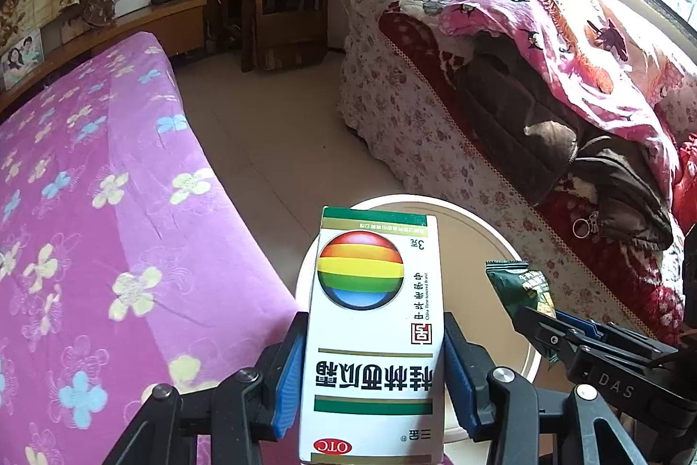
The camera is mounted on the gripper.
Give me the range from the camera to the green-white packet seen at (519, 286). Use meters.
0.194 meters
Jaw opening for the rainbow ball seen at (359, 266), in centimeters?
3.3 centimeters
